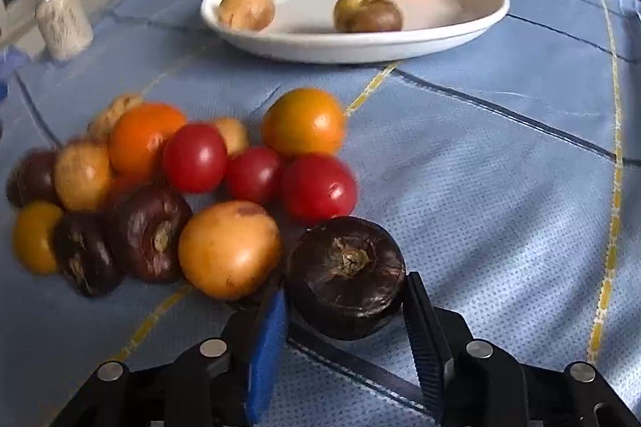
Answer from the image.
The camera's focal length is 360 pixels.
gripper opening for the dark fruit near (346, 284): 3.7 cm.
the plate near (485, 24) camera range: 19.6 cm.
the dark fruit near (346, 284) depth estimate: 10.7 cm.
